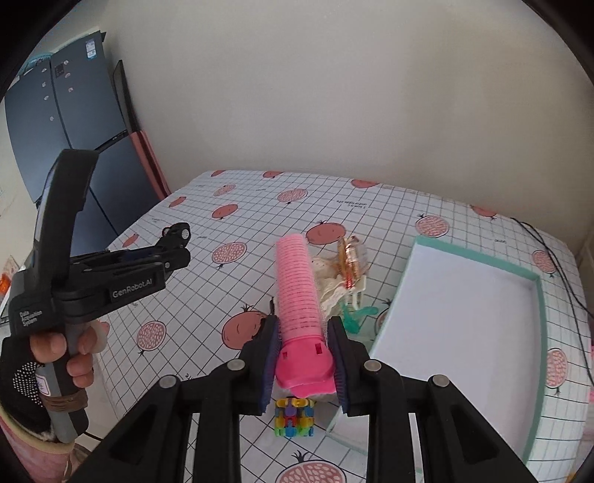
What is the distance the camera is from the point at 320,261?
0.258 m

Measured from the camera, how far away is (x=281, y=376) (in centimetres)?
9.6

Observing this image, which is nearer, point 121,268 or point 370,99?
point 121,268

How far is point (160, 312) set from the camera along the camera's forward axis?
33.5cm

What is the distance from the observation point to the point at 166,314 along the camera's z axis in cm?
32.9

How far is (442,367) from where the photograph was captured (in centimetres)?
19.5

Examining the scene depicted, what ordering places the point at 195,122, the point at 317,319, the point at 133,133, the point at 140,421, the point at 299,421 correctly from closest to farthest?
1. the point at 140,421
2. the point at 317,319
3. the point at 299,421
4. the point at 195,122
5. the point at 133,133

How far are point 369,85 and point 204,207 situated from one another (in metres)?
0.529

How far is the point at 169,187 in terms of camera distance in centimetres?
136.4

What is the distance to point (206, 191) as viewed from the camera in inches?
26.60

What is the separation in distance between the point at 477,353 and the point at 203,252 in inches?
19.11

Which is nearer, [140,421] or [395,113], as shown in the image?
[140,421]

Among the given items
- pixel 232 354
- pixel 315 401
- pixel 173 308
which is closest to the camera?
pixel 315 401

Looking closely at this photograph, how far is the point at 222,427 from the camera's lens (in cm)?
4.8

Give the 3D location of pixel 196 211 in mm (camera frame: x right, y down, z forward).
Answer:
(-291, -139, 583)

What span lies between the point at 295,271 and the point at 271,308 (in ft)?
0.533

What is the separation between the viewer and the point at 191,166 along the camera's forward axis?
102.7 centimetres

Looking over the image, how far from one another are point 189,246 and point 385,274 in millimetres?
399

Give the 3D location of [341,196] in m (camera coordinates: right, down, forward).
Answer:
(0.088, -0.141, 0.479)

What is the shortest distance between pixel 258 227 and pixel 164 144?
1131mm

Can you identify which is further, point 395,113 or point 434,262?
point 395,113

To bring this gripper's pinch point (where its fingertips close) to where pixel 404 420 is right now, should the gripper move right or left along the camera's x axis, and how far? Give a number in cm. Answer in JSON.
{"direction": "right", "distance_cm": 2.8}

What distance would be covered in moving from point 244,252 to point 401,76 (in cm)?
49.5

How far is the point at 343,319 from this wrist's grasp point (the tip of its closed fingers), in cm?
11.6

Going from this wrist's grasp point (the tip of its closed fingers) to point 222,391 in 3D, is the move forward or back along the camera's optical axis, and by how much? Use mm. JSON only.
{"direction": "back", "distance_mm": 67}

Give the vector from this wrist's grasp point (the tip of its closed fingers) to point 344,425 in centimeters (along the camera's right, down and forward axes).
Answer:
(4.1, 12.3, 5.0)

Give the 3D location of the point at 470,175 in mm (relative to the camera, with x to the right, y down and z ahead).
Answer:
(378, -193, 383)
